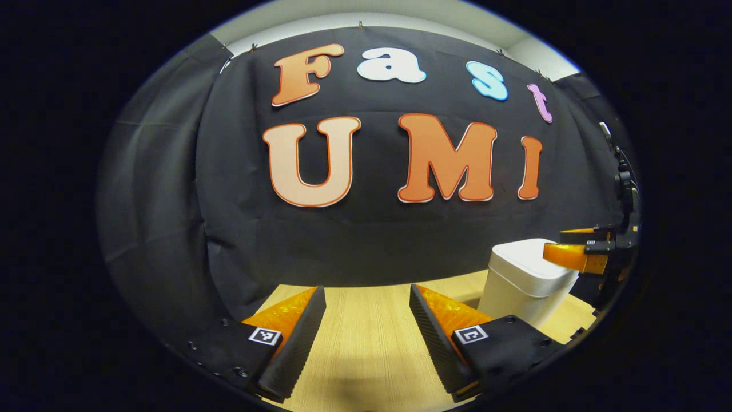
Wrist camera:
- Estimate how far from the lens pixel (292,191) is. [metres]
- 0.516 metres.
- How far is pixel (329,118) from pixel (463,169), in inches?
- 17.6 inches.
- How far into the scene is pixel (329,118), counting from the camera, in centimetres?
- 45.7 centimetres.
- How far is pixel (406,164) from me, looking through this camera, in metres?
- 0.509 metres.
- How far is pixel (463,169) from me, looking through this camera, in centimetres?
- 51.6 centimetres.
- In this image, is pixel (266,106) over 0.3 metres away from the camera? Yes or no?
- Yes.
